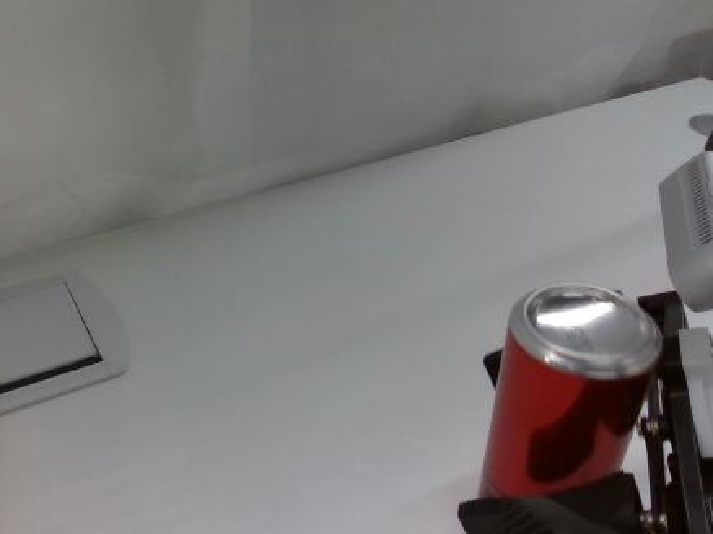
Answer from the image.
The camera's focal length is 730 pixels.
[INFO] can (x, y): column 562, row 401
